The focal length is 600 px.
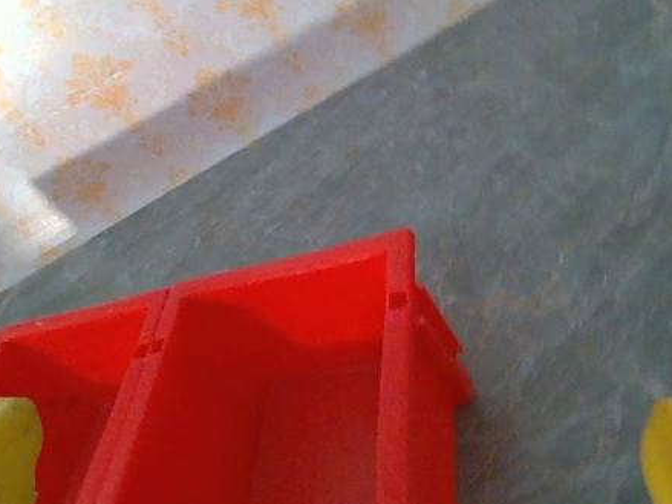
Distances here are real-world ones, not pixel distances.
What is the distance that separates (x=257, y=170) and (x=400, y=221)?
0.16m

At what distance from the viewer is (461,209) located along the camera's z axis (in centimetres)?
34.0

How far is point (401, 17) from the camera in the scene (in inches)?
19.40

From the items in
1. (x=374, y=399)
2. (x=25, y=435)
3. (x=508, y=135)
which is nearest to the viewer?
(x=25, y=435)

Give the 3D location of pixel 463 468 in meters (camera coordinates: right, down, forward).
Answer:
(0.052, 0.087, 0.250)

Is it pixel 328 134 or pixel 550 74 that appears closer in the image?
pixel 550 74

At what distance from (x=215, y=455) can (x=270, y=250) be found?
15.5 cm

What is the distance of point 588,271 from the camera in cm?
27.8

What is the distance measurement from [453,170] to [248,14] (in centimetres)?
22.3

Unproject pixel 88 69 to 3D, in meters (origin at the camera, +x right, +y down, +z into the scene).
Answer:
(-0.196, -0.144, 0.463)

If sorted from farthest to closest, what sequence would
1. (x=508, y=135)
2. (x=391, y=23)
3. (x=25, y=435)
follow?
(x=391, y=23), (x=508, y=135), (x=25, y=435)

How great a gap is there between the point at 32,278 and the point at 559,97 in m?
0.45

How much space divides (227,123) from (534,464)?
1.253 feet

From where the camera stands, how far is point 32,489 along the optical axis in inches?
3.75

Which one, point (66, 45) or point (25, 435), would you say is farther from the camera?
point (66, 45)

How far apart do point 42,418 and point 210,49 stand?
0.30m

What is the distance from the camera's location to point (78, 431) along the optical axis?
1.142 ft

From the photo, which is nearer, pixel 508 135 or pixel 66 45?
pixel 508 135

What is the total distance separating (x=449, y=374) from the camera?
24.1cm

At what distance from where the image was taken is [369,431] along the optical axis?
0.28 m

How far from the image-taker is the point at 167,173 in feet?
1.75

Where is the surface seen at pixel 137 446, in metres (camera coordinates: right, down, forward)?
(-0.075, 0.072, 0.230)

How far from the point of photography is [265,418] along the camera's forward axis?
12.06 inches
